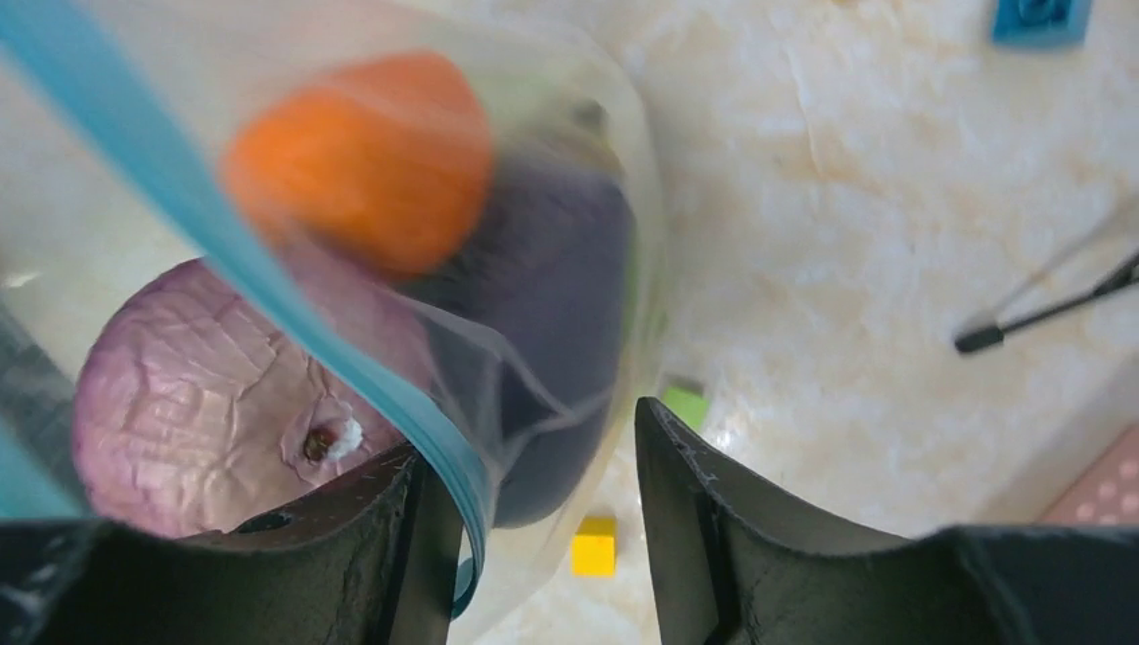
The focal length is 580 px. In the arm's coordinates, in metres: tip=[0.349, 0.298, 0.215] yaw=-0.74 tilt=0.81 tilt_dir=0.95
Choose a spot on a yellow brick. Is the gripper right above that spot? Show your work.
Yellow brick: pixel (595, 540)
Going straight down, the gripper lands at: (599, 340)
Gap right in the image ≈ 0.000 m
Gap up in the image ≈ -0.115 m
Image right, in the arm's axes = (cos(yaw), sin(yaw)) = (cos(-0.74), sin(-0.74)) = (0.738, -0.674)
Image up, in the arm's axes = (-sin(yaw), cos(yaw)) = (0.674, 0.738)
Move = gap right × image right + gap up × image up = 0.000 × (0.738, -0.674) + (-0.115) × (0.674, 0.738) = (-0.078, -0.085) m
Target = tip + move = (0.349, 0.298) + (-0.078, -0.085) = (0.271, 0.213) m
Length of the move = √((-0.078)² + (-0.085)²) = 0.115 m
Lined up (within 0.02 m)? 0.115 ≥ 0.02, so no
